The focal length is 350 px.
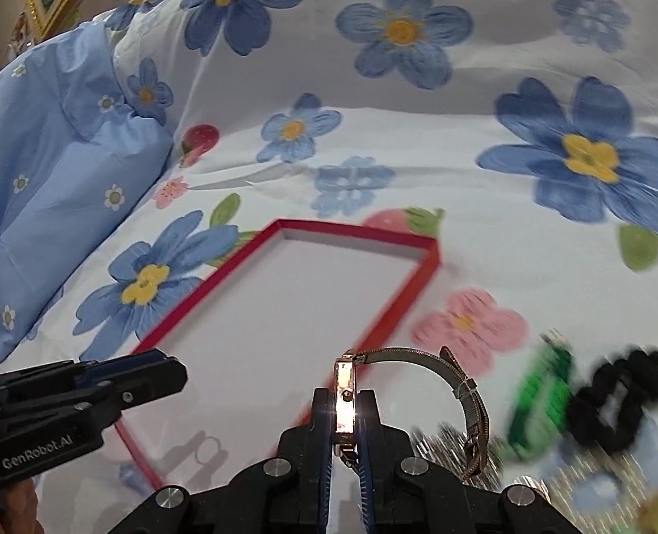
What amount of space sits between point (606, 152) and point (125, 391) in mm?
517

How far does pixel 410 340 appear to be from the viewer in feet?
0.812

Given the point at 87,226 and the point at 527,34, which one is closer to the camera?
the point at 527,34

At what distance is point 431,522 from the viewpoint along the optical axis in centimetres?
5.0

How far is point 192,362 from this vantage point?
301 mm

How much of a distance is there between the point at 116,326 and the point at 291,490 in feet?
1.371

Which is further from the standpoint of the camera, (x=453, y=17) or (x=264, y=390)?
(x=453, y=17)

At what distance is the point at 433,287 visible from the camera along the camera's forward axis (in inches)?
11.04

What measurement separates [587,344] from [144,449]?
353mm

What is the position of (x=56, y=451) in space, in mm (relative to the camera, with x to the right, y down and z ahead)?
(-100, 62, 84)

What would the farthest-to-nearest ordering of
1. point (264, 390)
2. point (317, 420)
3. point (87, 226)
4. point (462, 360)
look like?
point (87, 226)
point (264, 390)
point (462, 360)
point (317, 420)

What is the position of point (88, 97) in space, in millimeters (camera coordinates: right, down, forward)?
(-586, -436, 633)

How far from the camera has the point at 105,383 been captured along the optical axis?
13.0cm

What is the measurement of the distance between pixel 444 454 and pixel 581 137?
0.408 meters

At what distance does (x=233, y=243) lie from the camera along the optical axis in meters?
0.428

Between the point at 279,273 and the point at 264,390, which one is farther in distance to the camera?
the point at 279,273

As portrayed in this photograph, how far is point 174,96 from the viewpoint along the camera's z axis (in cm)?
61.8

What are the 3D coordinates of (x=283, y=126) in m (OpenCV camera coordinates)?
(-0.074, -0.231, 0.535)

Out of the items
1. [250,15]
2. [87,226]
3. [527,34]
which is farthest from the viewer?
[87,226]

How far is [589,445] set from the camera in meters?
0.132

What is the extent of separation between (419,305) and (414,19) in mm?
389

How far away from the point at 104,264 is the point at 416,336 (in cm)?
53.6

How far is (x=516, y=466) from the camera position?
15.1 cm
